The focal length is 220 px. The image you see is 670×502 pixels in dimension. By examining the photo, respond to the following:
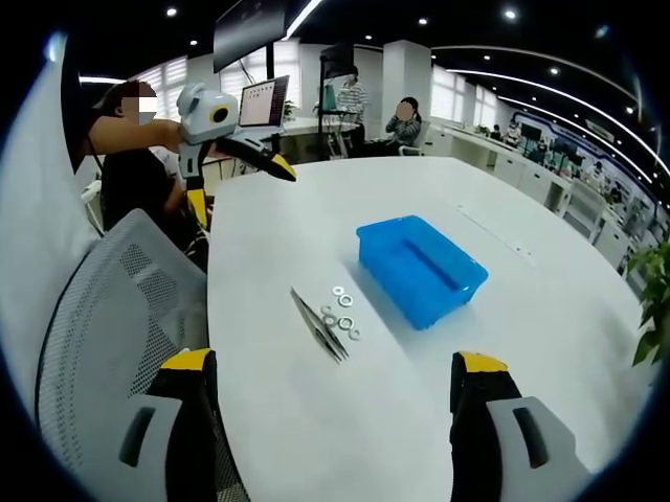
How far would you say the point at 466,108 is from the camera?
13.771 feet

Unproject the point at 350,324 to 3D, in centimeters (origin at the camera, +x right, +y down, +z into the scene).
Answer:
(1.6, 8.3, 25.4)

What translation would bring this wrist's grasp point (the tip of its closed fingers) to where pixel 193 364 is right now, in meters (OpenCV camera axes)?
(-0.073, -0.009, -0.045)

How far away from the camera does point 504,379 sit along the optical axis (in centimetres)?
6.4

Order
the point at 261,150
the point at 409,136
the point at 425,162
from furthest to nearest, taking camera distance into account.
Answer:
the point at 409,136
the point at 425,162
the point at 261,150

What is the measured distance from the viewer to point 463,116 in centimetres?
433.7

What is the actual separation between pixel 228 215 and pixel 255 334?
326mm

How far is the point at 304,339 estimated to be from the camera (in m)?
0.236

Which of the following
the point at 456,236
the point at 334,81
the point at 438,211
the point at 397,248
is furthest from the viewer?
the point at 334,81

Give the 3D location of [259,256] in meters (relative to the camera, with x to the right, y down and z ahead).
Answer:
(-0.128, 0.003, 0.350)

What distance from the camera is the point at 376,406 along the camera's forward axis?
0.175m

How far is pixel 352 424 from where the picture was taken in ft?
0.529

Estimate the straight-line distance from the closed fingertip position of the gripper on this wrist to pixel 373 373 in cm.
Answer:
10.5

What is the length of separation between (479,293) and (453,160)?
0.999 m

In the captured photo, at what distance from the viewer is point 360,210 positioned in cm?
47.6

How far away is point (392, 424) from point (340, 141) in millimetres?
2491

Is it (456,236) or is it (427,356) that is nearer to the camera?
(427,356)

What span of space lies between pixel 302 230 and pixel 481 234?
38.8 cm

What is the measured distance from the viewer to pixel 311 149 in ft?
8.589

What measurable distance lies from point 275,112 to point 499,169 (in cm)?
249.9

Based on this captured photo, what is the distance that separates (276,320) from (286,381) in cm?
8.1

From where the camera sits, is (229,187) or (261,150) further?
(229,187)

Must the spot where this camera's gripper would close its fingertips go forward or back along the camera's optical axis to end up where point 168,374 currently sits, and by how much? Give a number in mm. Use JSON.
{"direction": "back", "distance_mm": 58}

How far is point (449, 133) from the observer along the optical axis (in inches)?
97.97

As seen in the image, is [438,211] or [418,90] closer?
[438,211]

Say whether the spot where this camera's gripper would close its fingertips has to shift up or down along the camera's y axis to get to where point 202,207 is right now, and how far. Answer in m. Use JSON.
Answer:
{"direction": "up", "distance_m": 0.114}

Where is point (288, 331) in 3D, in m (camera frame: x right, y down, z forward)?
(-0.057, 0.089, 0.245)
